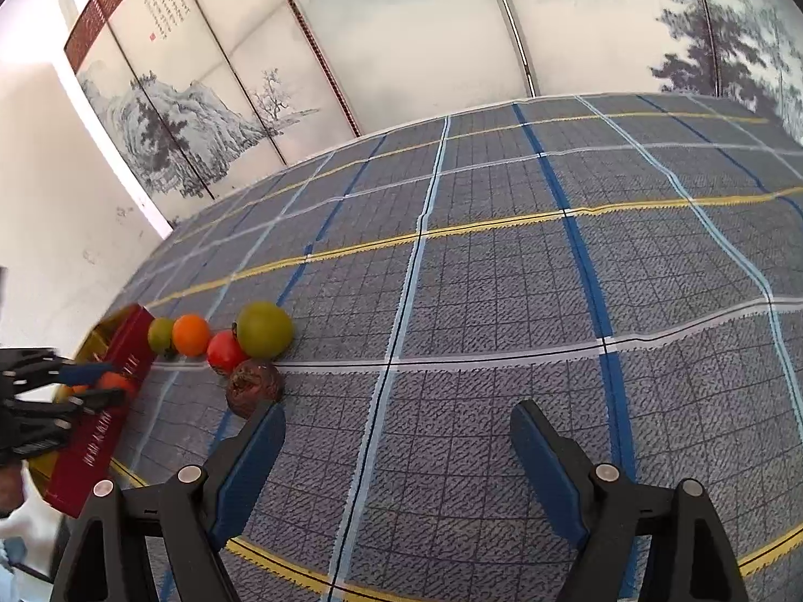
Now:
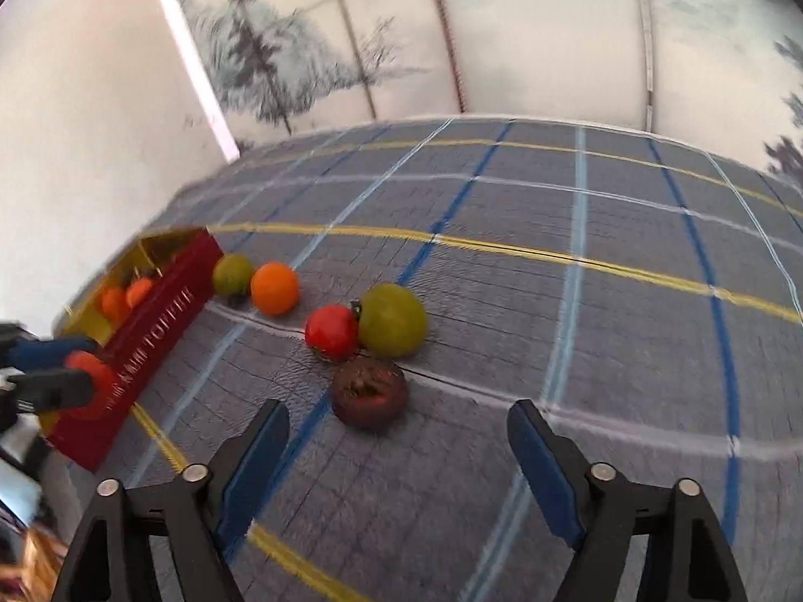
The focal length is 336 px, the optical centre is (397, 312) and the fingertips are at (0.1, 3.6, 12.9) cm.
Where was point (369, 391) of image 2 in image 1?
[246, 384]
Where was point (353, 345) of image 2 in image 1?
[240, 357]
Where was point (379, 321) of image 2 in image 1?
[247, 331]
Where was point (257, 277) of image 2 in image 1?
[175, 329]
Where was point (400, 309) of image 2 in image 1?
[261, 318]
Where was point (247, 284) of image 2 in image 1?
[171, 337]
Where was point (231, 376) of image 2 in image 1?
[172, 411]
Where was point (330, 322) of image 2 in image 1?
[222, 344]
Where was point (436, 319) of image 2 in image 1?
[304, 320]
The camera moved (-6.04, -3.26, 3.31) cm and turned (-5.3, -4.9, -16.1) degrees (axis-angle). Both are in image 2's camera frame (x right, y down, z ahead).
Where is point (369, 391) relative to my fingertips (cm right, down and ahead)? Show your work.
In image 1: (246, 384)
Lens distortion: too large to triangulate
Estimated depth ≈ 14.0 cm
Right of the camera = (x - centre x) · depth / focal length = (369 - 397) · 14.0 / 336 = -1.2 cm
Down from the camera = (y - centre y) · depth / focal length = (391 - 312) · 14.0 / 336 = 3.3 cm
From the fingertips = (right, down, depth) - fingertips = (-1.2, 3.3, 14.0) - (0.1, 3.6, 12.9) = (-1.3, -0.3, 1.1) cm
Would closing now pinch that exact spot? maybe
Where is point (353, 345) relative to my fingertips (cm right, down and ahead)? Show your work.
In image 1: (240, 357)
Lens distortion: too large to triangulate
Estimated depth ≈ 16.6 cm
Right of the camera = (x - centre x) · depth / focal length = (353 - 397) · 16.6 / 336 = -2.2 cm
Down from the camera = (y - centre y) · depth / focal length = (345 - 312) · 16.6 / 336 = 1.6 cm
From the fingertips = (right, down, depth) - fingertips = (-2.2, 1.6, 16.6) - (0.1, 3.6, 12.9) = (-2.3, -2.0, 3.7) cm
Would closing now pinch that exact spot? no
